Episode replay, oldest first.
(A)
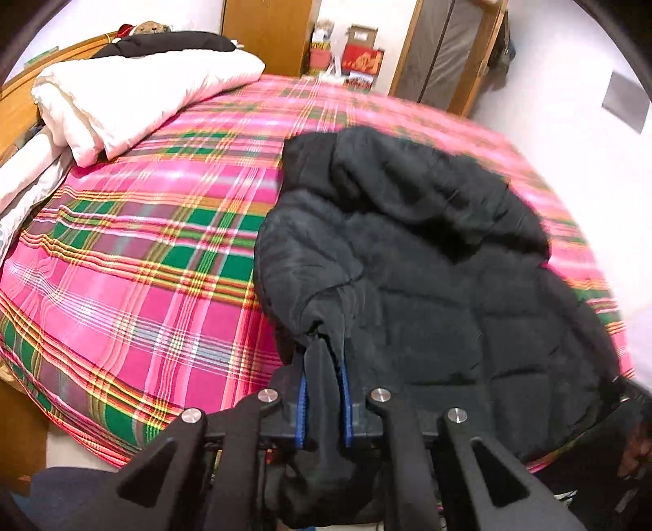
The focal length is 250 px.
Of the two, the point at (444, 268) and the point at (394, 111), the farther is the point at (394, 111).
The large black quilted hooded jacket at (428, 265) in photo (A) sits 273 mm from the camera.
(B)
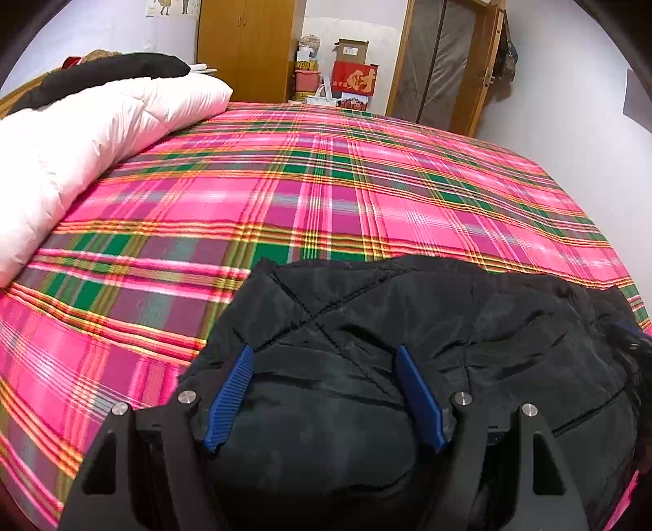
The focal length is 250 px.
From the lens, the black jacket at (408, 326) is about 135 mm away.
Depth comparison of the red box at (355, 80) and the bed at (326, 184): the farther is the red box.
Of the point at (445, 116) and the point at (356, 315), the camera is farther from the point at (445, 116).
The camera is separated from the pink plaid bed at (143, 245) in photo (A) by 265 mm.
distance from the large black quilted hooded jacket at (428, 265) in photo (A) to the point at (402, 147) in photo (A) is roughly 192 mm
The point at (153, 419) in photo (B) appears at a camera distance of 57 mm.
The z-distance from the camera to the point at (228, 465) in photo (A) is 47 mm.
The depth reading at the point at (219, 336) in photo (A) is 223 mm.
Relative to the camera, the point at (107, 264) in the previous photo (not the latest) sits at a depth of 236 mm.
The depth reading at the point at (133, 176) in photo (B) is 342 mm.
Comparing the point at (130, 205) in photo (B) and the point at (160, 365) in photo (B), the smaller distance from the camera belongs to the point at (160, 365) in photo (B).
